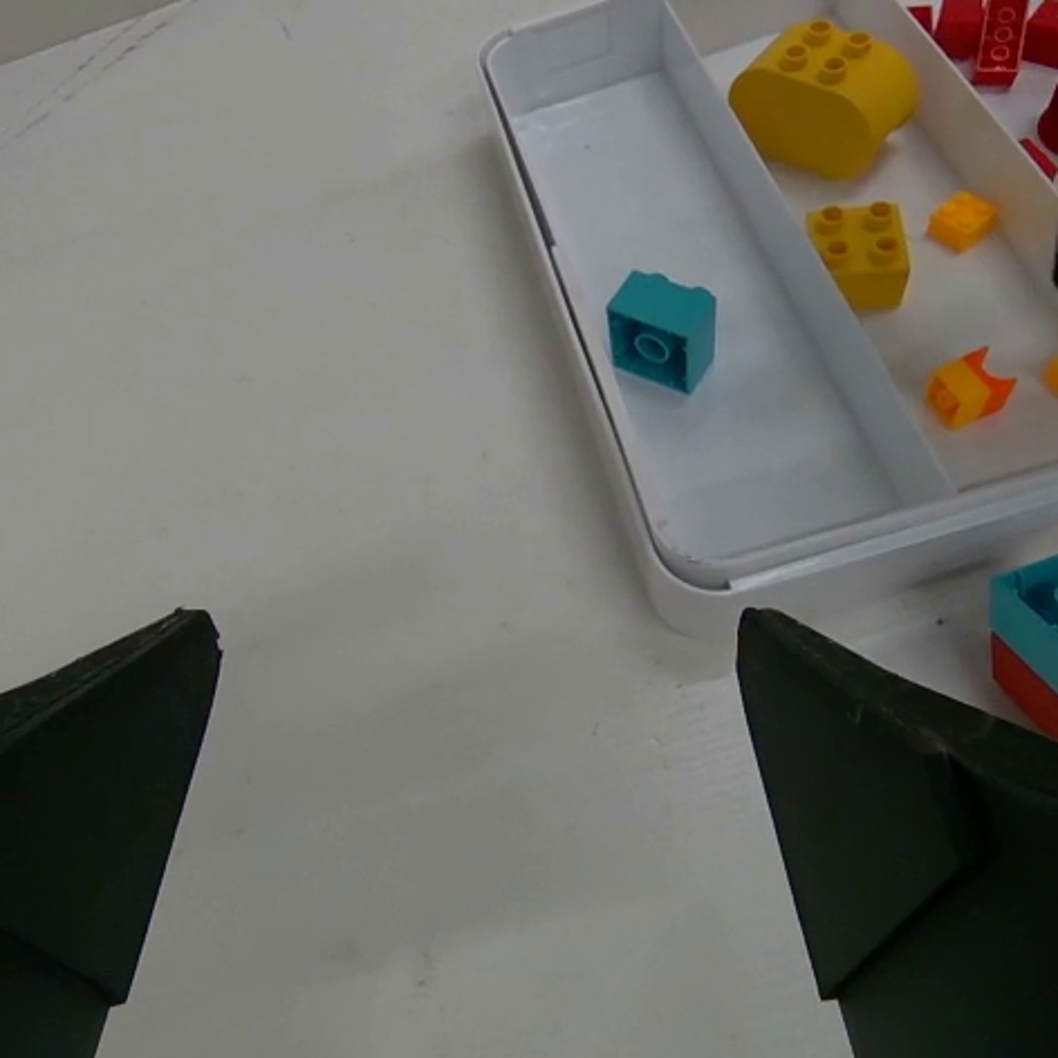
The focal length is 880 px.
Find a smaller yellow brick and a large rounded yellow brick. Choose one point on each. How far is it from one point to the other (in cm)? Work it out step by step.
Smaller yellow brick: pixel (962, 218), depth ≈ 31.0 cm
Large rounded yellow brick: pixel (823, 95), depth ≈ 31.6 cm
Gap in the image plane ≈ 6.7 cm
Depth gap = 31.6 - 31.0 = 0.6 cm
Total distance = √(gap in the image plane² + depth gap²) = √(6.7² + 0.6²) = 6.7 cm
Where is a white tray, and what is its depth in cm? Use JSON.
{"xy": [803, 485], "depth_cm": 28.4}
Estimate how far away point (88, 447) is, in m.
0.359
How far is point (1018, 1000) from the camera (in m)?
0.071
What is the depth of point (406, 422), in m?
0.334
